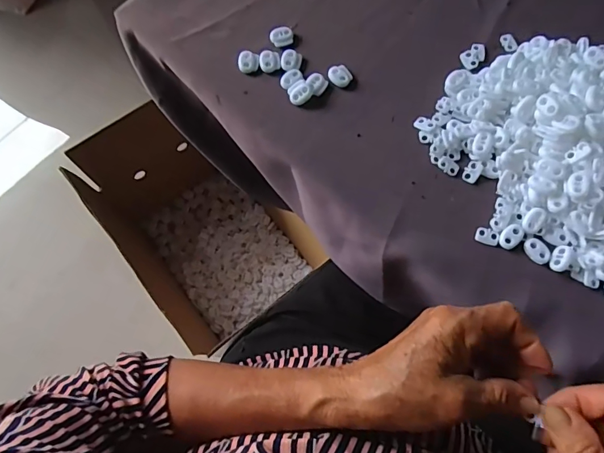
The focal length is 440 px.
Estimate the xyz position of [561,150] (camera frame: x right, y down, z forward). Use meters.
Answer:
(0.210, -0.062, 0.355)

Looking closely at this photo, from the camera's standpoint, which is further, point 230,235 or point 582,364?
point 230,235

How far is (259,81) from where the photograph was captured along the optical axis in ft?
1.352

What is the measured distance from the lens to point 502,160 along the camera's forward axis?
0.366 m

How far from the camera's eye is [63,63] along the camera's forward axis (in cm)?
135.1

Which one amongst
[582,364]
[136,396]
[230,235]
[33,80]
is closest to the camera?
[136,396]

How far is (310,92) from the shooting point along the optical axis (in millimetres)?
399

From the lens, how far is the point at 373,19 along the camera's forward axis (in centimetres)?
43.0

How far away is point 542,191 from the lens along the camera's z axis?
1.163 feet

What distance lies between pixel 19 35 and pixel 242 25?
3.633ft

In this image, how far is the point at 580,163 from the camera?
13.66 inches

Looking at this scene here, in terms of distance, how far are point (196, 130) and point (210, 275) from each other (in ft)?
1.385

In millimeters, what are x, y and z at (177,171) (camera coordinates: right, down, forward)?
(-240, -106, 860)

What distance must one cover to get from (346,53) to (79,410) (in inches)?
14.14

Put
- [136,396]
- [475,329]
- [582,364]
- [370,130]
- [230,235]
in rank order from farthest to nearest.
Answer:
1. [230,235]
2. [370,130]
3. [582,364]
4. [136,396]
5. [475,329]

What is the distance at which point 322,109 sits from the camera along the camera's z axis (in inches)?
15.89

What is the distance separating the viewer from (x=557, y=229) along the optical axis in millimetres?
359

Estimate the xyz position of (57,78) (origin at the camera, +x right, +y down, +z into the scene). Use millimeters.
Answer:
(-739, -450, 1355)

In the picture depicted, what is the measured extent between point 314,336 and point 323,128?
7.37 inches

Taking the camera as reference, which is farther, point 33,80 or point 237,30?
point 33,80

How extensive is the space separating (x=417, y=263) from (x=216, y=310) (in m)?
0.549

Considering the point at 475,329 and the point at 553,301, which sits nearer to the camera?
the point at 475,329

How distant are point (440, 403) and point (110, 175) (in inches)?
25.88
